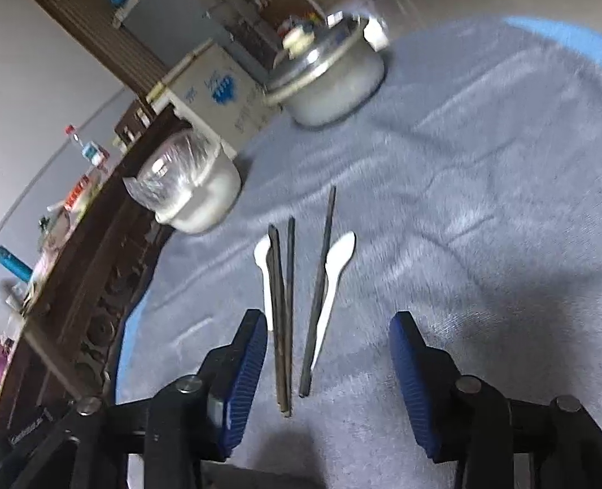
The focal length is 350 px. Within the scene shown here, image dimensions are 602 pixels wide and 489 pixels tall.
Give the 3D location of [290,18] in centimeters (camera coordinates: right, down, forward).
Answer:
(-17.4, -280.6, 367.9)

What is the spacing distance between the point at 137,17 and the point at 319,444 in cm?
326.8

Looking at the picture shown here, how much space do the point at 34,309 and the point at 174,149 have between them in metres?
0.38

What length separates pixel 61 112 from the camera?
1666 mm

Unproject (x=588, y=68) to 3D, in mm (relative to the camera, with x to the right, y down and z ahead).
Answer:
(274, -167, 214)

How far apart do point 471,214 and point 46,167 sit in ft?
6.61

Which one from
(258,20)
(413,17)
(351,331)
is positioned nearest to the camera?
(351,331)

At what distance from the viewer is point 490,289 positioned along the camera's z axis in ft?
0.67

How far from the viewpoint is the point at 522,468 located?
0.13 metres

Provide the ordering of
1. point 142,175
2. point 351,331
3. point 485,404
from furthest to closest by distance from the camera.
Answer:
point 142,175
point 351,331
point 485,404

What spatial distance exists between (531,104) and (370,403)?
0.976 ft

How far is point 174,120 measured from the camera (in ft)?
3.17

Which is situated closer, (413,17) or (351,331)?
(351,331)

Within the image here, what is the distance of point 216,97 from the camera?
6.392 ft

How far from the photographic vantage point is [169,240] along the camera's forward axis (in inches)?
28.87

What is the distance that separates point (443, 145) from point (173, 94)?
167.8cm

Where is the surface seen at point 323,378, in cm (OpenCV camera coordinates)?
(1.7, 10.6, 26.1)

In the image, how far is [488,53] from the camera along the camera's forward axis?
0.35m

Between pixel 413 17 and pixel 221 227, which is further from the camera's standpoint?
pixel 413 17

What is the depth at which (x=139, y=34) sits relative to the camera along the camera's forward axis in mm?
2401

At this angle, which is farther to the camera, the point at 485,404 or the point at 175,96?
the point at 175,96

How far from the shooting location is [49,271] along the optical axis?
0.52 m

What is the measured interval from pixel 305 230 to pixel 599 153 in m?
0.31
